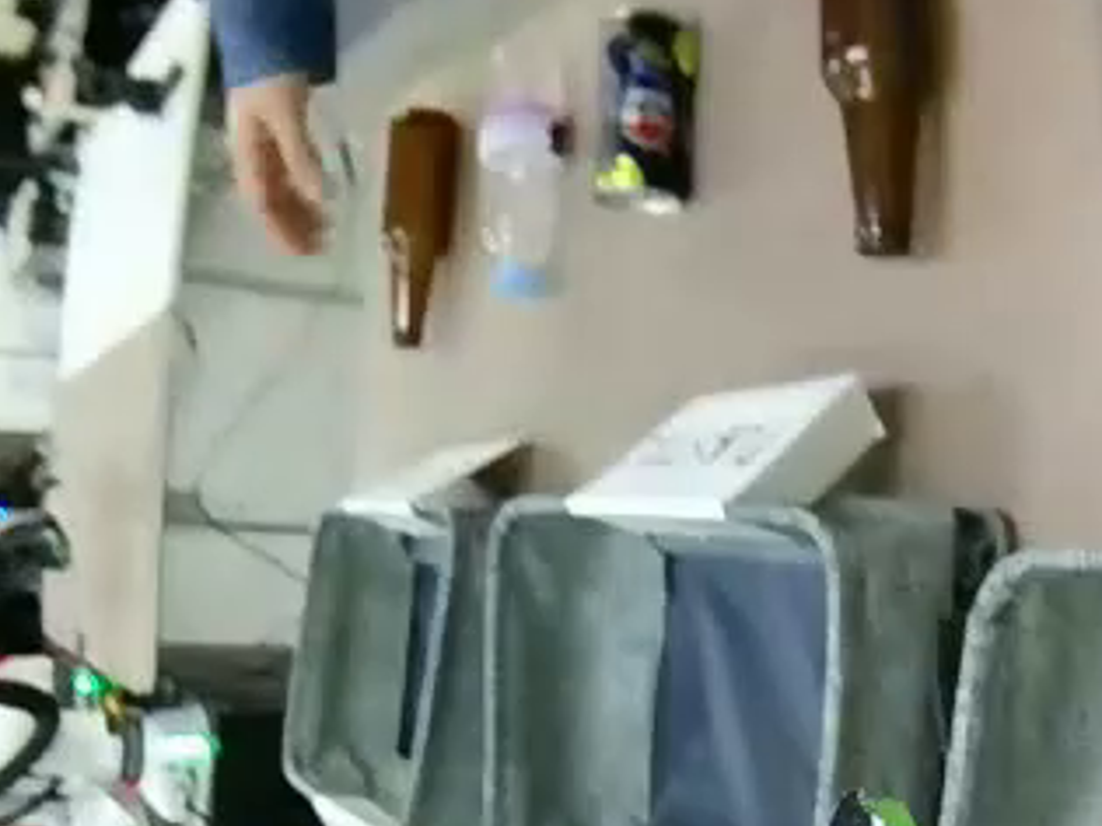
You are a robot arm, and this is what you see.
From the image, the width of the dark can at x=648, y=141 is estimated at 0.053 meters.
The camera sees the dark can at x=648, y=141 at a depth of 0.687 meters.
